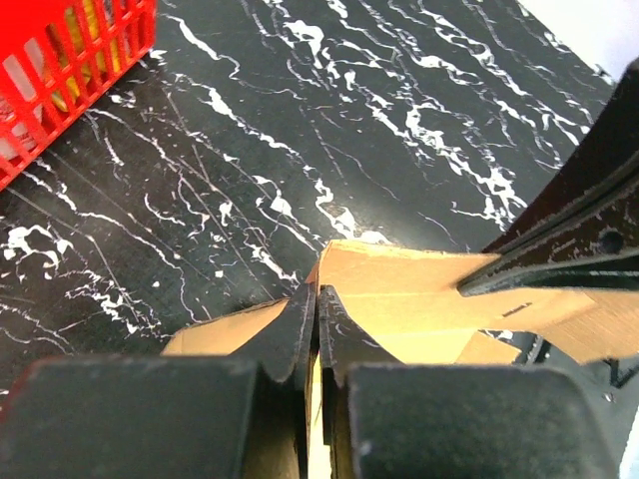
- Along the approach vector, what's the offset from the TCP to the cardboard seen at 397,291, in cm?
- Approximately 2.6 cm.
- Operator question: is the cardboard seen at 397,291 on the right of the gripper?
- yep
